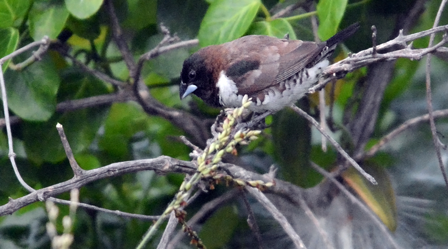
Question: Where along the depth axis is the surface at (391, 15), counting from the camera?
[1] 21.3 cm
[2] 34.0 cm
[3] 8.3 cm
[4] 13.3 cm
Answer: 2

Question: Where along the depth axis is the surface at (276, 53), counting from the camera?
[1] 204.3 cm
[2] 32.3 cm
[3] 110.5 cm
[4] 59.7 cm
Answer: 2

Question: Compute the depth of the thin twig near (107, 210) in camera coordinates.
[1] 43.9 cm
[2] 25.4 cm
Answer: 2

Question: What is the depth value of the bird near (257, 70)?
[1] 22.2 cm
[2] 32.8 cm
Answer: 2

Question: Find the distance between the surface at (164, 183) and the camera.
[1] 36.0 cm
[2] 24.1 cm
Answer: 1

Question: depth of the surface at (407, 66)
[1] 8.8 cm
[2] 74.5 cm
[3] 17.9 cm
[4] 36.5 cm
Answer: 4

